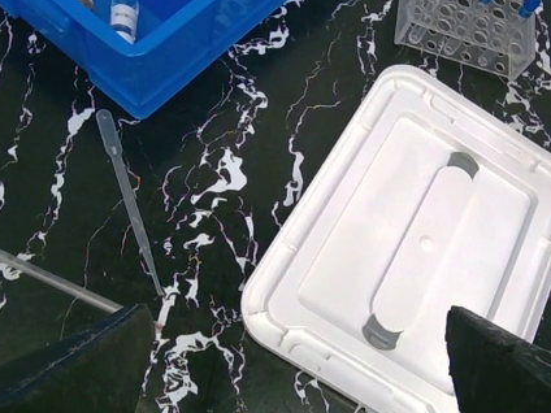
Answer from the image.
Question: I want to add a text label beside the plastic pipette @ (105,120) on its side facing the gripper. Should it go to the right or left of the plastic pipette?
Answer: Right.

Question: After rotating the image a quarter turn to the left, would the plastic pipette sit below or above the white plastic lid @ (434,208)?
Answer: Below.

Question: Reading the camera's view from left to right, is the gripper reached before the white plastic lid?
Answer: Yes.

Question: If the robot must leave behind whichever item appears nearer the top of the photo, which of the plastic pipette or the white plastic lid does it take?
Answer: The white plastic lid.

